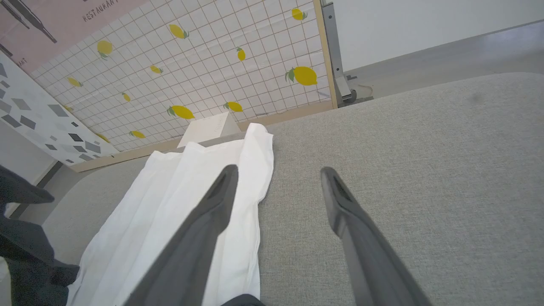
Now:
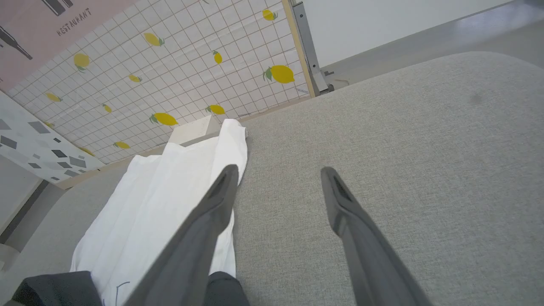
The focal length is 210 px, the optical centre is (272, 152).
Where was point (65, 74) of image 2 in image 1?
[88, 60]
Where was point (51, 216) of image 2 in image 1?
[65, 203]
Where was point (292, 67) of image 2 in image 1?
[316, 69]
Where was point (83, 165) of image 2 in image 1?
[98, 151]
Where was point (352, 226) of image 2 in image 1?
on the gripper
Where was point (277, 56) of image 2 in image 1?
[302, 57]
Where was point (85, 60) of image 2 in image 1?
[108, 48]
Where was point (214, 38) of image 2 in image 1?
[240, 34]
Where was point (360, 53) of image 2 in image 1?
[387, 59]
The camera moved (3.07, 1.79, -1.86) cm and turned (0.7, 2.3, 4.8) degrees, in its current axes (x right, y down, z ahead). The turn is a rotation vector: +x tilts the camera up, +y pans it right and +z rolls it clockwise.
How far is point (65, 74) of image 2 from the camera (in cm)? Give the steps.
In image 1: (88, 60)
Lens distortion: too large to triangulate
Depth ≈ 82.6 cm
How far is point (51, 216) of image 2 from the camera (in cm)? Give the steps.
In image 1: (65, 203)
Lens distortion: too large to triangulate
Depth ≈ 50.2 cm
